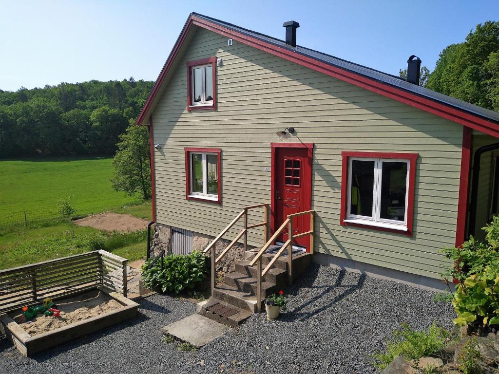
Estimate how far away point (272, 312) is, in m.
7.125
